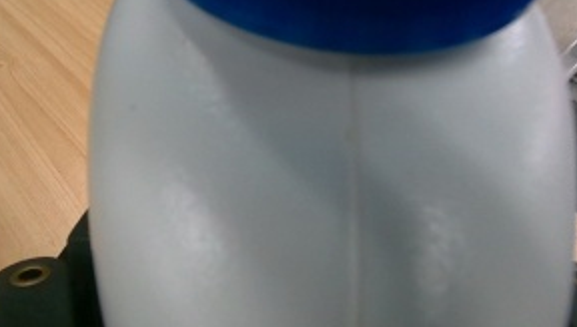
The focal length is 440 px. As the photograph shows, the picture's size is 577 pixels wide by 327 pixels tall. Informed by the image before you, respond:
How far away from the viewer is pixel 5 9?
357mm

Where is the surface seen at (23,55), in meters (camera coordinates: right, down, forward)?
(-0.212, -0.087, 0.325)

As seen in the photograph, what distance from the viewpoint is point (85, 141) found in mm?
281

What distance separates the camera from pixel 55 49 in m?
0.332

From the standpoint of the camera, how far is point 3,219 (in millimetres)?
239

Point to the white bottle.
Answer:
(335, 217)

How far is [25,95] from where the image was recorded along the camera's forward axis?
299 millimetres

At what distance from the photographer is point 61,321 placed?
0.061 metres

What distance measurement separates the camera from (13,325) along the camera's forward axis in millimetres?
59

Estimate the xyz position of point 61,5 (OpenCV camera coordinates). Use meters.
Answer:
(-0.203, -0.142, 0.368)

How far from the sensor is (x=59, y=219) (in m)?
0.244
